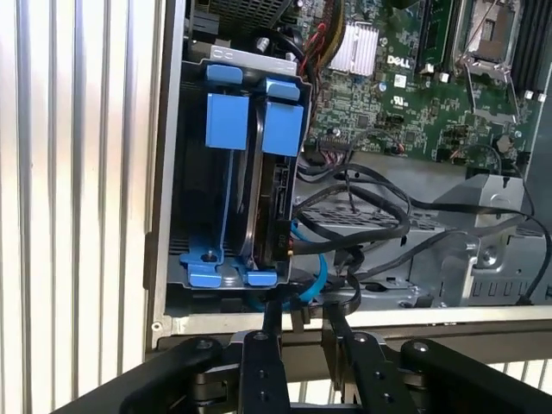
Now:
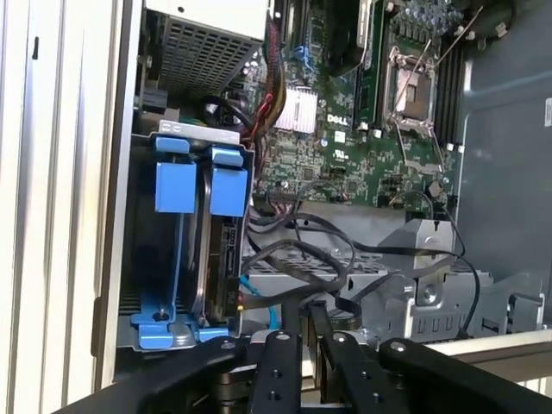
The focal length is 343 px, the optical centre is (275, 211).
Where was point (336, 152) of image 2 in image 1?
[395, 98]
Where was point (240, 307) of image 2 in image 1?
[290, 252]
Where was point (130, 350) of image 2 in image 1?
[180, 286]
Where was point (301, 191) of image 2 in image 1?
[354, 140]
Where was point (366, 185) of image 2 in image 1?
[426, 136]
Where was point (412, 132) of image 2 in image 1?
[485, 77]
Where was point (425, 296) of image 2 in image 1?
[484, 258]
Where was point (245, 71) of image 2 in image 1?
[299, 3]
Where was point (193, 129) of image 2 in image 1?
[246, 57]
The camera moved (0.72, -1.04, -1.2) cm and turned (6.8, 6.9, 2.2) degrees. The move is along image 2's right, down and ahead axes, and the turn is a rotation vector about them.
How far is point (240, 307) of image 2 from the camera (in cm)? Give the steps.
Match in image 1: (290, 252)
Lens distortion: small
With the camera's turn undone = (290, 252) rotated by (-6.8, -6.9, -2.2) degrees = (251, 294)
Disparity in y = 294 - 307 = -13 px
Pixels from centre = 294 - 211 = 83 px
Depth = (focal length * move down - pixels from centre * move ahead) / disparity = (343 * (-1.04) - 83 * (-1.2)) / (-13) = (-356.72 - (-99.6)) / (-13) = -257.12 / (-13) = 19.8 cm
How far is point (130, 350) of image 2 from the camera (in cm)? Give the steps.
Match in image 1: (180, 286)
Lens distortion: small
With the camera's turn undone = (180, 286) rotated by (-6.8, -6.9, -2.2) degrees = (133, 339)
Disparity in y = 339 - 350 = -11 px
Pixels from centre = 339 - 211 = 128 px
Depth = (focal length * move down - pixels from centre * move ahead) / disparity = (343 * (-1.04) - 128 * (-1.2)) / (-11) = (-356.72 - (-153.6)) / (-11) = -203.12 / (-11) = 18.5 cm
